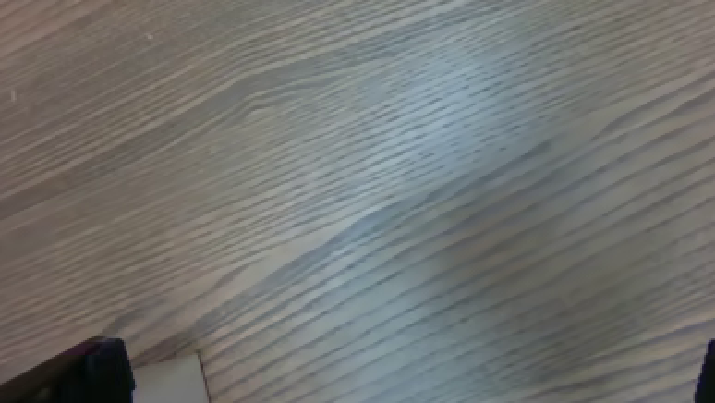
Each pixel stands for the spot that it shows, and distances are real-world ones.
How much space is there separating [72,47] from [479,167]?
0.258 meters

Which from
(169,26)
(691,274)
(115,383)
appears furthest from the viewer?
(169,26)

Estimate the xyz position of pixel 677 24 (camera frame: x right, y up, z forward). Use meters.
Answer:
(0.177, 0.098, 0.312)

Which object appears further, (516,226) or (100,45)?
(100,45)

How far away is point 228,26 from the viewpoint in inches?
14.04

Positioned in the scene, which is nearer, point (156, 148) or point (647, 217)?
point (647, 217)

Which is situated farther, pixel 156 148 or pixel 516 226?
pixel 156 148

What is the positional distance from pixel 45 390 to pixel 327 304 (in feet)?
0.898

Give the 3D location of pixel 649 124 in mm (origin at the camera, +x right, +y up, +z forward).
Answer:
(161, 42, 317)

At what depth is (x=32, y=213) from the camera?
38.3cm

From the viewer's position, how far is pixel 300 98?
351 mm

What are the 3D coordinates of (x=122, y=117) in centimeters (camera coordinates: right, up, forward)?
(-14.1, 5.1, 37.0)

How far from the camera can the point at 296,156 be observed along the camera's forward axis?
35.2 cm

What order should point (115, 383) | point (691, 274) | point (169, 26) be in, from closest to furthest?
point (115, 383) → point (691, 274) → point (169, 26)

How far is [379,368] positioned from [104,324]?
167 mm

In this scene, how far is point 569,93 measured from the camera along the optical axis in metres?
0.323

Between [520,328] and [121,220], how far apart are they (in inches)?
9.53

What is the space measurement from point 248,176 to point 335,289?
83mm

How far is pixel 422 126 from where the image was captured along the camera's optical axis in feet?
1.111

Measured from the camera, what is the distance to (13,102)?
1.255ft

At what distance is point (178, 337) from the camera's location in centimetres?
36.9

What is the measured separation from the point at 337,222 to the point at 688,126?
0.203 metres

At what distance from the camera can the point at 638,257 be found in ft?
1.052
